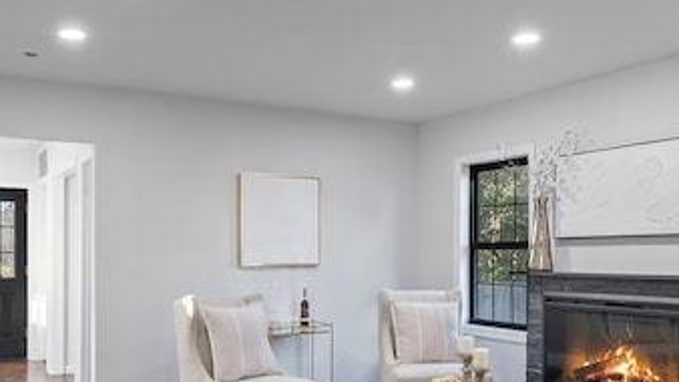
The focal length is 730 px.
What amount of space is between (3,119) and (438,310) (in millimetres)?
3460

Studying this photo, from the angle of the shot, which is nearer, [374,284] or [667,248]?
[667,248]

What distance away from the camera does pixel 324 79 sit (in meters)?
5.29

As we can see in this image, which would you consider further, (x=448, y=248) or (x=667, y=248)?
(x=448, y=248)

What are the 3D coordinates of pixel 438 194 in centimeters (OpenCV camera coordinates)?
(88, 4, 664)

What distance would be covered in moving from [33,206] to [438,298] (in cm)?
513

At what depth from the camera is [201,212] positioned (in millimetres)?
5711

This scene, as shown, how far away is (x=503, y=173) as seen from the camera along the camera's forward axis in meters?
6.19

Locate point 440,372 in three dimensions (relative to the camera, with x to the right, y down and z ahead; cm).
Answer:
(72, 129, 514)

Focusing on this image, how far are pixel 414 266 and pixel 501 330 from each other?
3.85 ft

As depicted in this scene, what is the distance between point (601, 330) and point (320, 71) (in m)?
2.52

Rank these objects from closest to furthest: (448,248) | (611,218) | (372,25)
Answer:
(372,25), (611,218), (448,248)

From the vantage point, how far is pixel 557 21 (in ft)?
13.5

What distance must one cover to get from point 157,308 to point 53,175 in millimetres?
2753

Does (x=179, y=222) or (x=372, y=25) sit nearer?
(x=372, y=25)

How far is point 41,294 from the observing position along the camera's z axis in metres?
8.02

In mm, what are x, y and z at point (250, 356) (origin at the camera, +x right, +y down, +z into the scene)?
(-577, 1068, 4607)

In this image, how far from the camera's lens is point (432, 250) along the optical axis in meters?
6.63

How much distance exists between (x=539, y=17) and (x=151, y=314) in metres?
3.36

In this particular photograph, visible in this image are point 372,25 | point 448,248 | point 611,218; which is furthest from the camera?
point 448,248

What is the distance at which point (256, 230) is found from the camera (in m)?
5.95

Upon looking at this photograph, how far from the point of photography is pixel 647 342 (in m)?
4.52

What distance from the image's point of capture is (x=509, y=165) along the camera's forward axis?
6.12m
